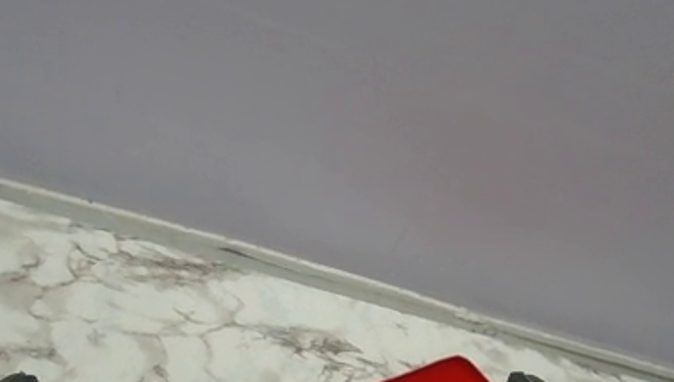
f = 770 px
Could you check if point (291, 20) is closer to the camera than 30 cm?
no
